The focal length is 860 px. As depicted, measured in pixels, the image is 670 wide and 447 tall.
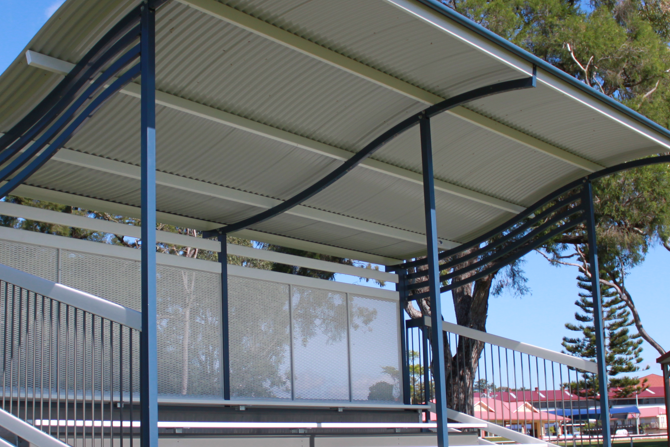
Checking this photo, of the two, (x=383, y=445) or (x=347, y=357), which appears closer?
(x=383, y=445)

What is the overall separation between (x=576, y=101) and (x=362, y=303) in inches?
192

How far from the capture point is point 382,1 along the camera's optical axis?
5922 millimetres

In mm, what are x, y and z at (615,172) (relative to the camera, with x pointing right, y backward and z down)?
(3123, -9784, -568)

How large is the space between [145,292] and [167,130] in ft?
9.95

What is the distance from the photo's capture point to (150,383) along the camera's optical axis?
510 cm

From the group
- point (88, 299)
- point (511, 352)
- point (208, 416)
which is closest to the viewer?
point (88, 299)

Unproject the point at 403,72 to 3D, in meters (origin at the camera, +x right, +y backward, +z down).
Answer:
(0.58, -7.46, -1.30)

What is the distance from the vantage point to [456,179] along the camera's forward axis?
32.4 ft

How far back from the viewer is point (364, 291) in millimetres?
11948

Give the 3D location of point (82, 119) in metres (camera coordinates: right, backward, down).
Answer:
(-1.81, -6.07, -0.74)

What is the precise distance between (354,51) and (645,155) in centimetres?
440

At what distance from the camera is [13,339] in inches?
277

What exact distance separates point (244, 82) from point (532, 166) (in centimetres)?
404

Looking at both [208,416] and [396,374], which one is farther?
[396,374]

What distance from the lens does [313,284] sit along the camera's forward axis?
11.3 meters

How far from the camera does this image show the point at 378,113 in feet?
26.9

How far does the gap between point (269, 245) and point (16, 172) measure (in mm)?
10368

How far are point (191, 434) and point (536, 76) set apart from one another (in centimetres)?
432

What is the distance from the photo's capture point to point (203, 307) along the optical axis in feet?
32.5

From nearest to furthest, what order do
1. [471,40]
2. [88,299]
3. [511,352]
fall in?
[88,299] → [471,40] → [511,352]

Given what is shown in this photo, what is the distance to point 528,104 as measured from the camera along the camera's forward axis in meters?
8.22

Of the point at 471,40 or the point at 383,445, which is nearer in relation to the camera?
the point at 471,40
